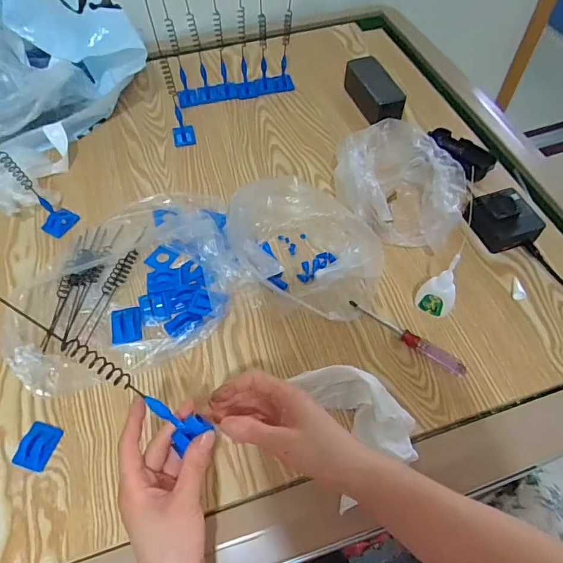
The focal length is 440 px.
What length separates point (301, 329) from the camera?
1.758 feet

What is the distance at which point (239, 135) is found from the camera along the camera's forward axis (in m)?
0.73

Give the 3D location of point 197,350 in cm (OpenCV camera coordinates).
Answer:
(-9.9, 8.1, 52.1)

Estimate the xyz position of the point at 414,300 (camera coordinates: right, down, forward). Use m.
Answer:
(0.165, 0.023, 0.551)

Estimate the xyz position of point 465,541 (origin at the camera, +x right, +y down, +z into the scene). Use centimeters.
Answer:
(14.4, 20.4, 34.7)

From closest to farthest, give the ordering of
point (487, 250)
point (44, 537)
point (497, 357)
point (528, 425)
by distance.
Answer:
point (44, 537) < point (497, 357) < point (487, 250) < point (528, 425)

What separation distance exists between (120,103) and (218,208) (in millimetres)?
326

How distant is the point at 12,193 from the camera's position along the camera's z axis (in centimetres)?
60.4

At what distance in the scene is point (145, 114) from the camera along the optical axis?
769 millimetres

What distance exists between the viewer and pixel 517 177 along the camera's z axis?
0.69 m

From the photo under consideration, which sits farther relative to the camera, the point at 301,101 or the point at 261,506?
the point at 301,101

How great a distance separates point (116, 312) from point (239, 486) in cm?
25.1

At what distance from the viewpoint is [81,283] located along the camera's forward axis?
0.56 meters

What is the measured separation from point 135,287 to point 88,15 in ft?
1.59

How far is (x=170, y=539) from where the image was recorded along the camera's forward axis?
319 mm

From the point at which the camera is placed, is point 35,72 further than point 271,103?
No

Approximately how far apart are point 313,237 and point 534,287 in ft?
0.94

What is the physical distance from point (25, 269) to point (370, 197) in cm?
46.2

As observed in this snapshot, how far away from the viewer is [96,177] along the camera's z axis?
0.68 metres

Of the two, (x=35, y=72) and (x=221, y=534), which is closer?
(x=221, y=534)

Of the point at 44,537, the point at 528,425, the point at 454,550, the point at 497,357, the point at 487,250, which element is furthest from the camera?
the point at 528,425

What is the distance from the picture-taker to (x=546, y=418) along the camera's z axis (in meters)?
0.71

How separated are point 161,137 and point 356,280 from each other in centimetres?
41.5
